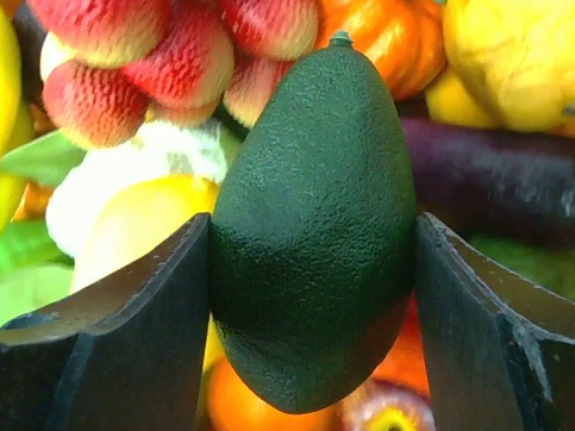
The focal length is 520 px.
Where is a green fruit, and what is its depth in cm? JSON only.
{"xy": [313, 216], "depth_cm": 12.1}
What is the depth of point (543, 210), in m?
0.17
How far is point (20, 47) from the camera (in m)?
0.27
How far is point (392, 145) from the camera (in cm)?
13.3
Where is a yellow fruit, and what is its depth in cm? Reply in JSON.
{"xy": [535, 23], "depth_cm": 16.8}
